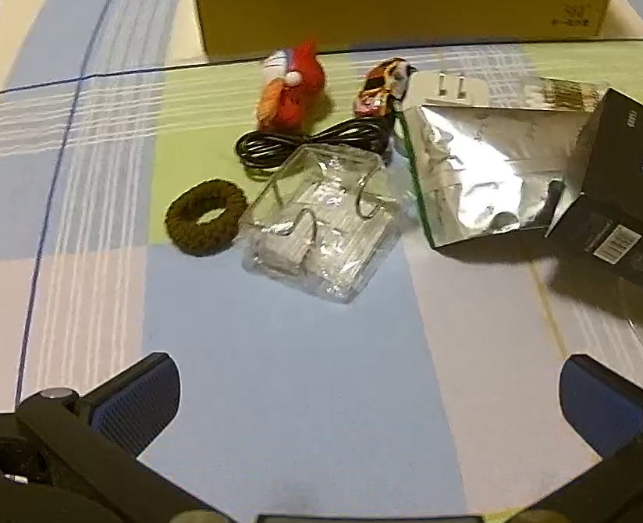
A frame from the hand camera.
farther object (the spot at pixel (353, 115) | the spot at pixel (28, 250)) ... the spot at pixel (353, 115)
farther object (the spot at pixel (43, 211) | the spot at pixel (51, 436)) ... the spot at pixel (43, 211)
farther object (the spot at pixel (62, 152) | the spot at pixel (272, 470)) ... the spot at pixel (62, 152)
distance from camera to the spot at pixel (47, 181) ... 14.5 inches
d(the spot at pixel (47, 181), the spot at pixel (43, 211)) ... 1.0 inches
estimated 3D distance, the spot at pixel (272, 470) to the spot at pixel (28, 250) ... 8.1 inches
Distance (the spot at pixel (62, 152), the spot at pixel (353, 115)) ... 8.3 inches
